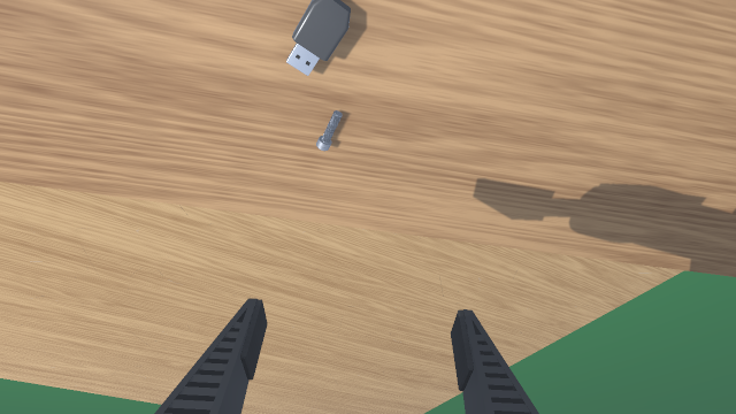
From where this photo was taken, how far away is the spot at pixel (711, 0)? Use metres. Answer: About 0.171 m.
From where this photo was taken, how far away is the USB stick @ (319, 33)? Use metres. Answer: About 0.171 m.
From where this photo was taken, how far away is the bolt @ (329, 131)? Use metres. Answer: About 0.211 m.
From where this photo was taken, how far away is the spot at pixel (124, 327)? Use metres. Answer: About 0.373 m.
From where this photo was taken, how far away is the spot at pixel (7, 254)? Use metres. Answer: About 0.296 m.
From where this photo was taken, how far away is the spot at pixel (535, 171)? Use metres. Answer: About 0.238 m.
